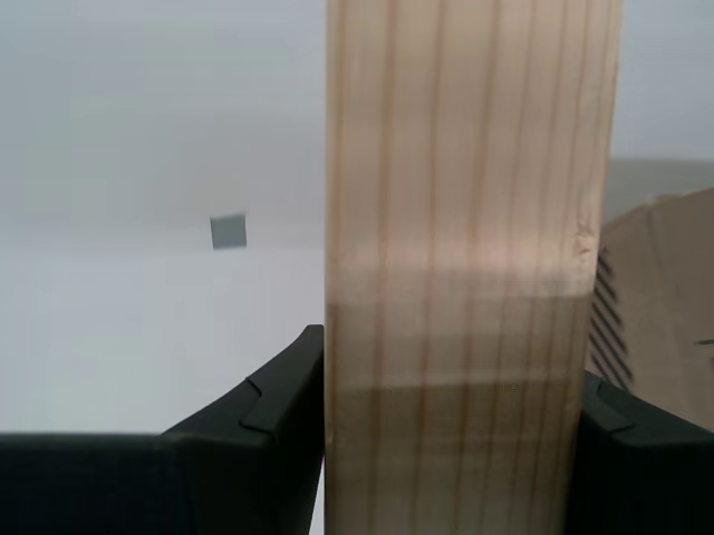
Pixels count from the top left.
Q: The surface at (627,95) is how far from the camera? Roughly is fine.
A: 15 inches
Q: Looking at this photo, what's the depth of the surface at (104,375)? Roughly is fine.
A: 11 inches
Q: Estimate how far from the lens the surface at (237,273) is. Roughly is fine.
A: 12 inches
Q: How far is the surface at (144,40) beyond the surface at (340,359) as seen from the camera? Roughly is fine.
A: 11 inches
Q: The surface at (572,406) is it farther from camera than the surface at (297,304)?
A: No
Q: Judging from the image, how far is the surface at (297,304) from the surface at (572,406)? Roughly is fine.
A: 10 inches
Q: How far do you reckon the surface at (144,40) is from the surface at (340,359)? Roughly is fine.
A: 15 inches
